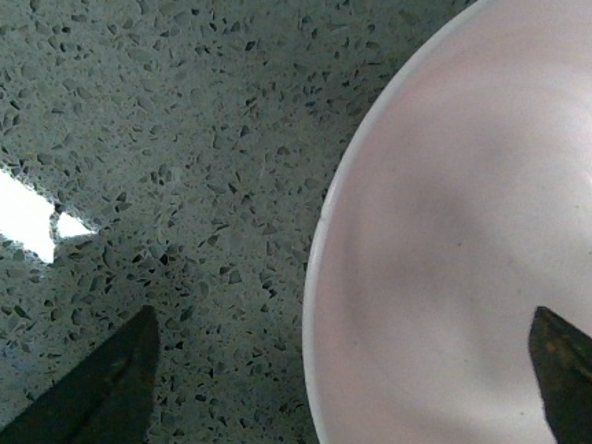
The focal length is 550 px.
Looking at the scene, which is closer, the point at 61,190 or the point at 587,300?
the point at 61,190

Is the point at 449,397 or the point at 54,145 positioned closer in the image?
the point at 54,145

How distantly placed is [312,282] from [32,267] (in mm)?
70

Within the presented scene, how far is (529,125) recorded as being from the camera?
0.423ft

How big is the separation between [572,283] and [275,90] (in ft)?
0.287

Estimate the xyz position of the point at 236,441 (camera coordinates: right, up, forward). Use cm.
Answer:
(-1.4, -5.0, 12.7)

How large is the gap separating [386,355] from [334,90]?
6.3cm

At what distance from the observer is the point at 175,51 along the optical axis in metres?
0.115

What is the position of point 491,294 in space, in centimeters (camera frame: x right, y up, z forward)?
(4.7, -1.8, 13.3)

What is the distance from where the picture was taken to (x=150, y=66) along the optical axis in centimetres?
11.5

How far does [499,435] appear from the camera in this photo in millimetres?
136

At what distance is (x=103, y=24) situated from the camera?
112 millimetres

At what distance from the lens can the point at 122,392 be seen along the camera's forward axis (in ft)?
0.271

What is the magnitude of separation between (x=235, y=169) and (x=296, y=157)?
0.54 inches

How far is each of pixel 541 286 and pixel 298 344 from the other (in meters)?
0.062

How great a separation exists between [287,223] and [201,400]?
1.76 inches

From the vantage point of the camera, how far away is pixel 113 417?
0.263ft

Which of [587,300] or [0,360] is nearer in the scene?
[0,360]

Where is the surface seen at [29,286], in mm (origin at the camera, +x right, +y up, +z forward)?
(-57, -14, 116)

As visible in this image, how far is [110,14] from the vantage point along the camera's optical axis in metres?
0.112

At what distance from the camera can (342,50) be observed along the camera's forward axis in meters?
0.121
